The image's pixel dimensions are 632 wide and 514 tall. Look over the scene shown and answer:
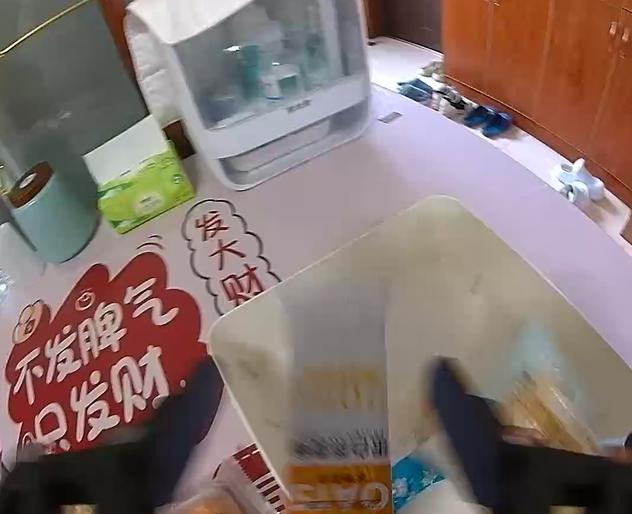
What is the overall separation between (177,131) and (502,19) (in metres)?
1.70

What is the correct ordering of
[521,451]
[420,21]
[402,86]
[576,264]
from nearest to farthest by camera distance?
[521,451] < [576,264] < [402,86] < [420,21]

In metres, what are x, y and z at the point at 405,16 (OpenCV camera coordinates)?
(0.719, -1.970, 2.441)

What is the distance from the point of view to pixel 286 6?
347 mm

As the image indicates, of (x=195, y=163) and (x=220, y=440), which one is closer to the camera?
(x=220, y=440)

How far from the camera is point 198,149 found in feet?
1.57

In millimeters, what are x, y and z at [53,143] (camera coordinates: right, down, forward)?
(-425, -188, 457)

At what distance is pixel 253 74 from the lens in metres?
0.39

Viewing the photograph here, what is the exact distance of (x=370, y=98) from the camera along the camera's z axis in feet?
1.57

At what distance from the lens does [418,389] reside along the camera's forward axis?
0.949 ft

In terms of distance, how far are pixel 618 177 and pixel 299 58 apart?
1643 mm

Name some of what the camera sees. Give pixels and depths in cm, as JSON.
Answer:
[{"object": "white bin", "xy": [470, 248], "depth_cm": 31.1}]

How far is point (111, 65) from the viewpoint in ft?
1.44

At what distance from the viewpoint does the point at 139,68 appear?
405mm

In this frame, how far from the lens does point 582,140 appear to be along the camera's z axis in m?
1.33

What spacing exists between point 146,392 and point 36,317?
25.8cm

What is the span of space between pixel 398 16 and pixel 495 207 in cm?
289.7

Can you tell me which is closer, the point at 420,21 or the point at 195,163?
the point at 195,163
